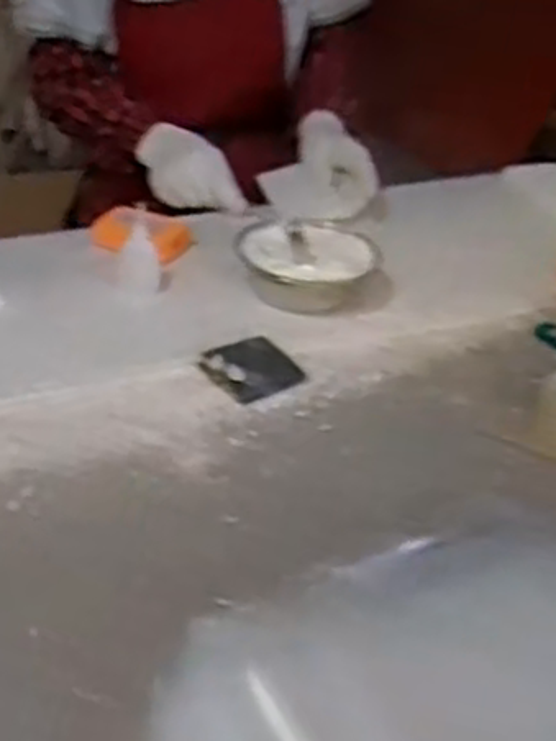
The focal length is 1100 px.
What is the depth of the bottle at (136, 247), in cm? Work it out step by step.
Edges: (136, 208), (139, 299)
Physical size ≈ 9.3 cm
Size in the image = sqrt((139 - 136)^2 + (299 - 208)^2) = 91 px
Depth = focal length * physical size / size in the image = 1100 * 9.3 / 91 = 112.4 cm
